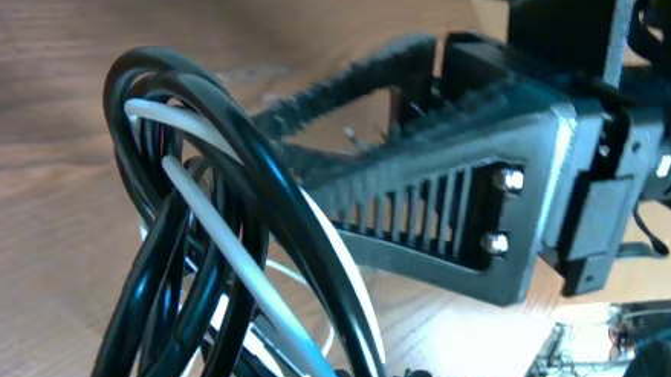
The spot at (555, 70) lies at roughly 14.8 centimetres from the camera.
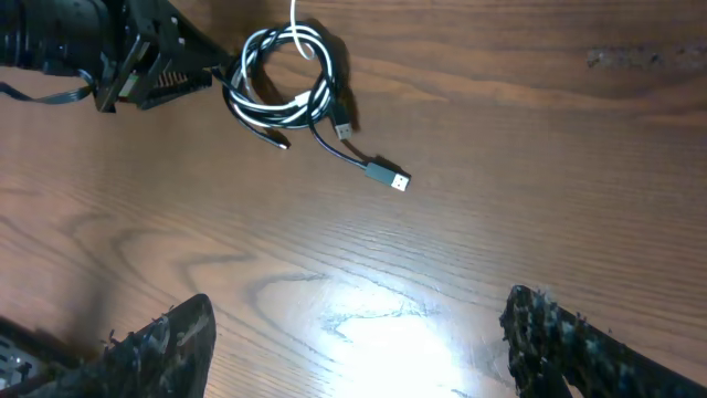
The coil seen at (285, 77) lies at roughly 36.5 centimetres from the camera.
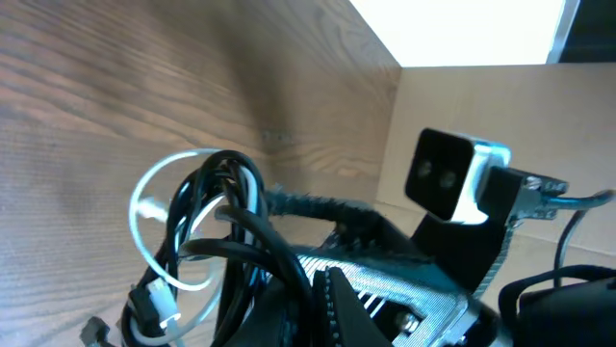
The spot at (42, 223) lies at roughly 27.3 centimetres from the camera.
